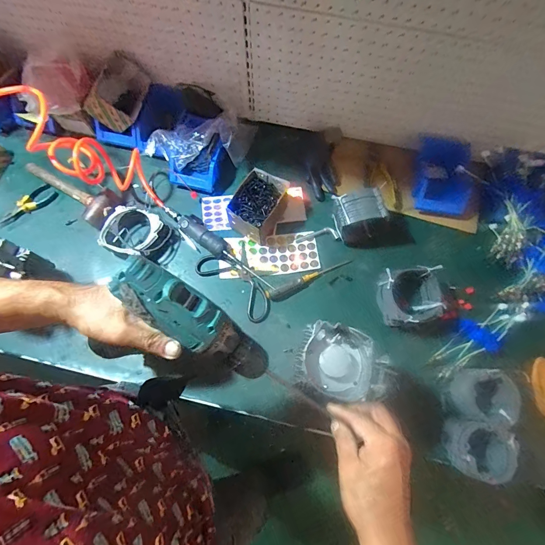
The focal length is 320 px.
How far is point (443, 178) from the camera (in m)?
0.787
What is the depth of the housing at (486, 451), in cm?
62.6
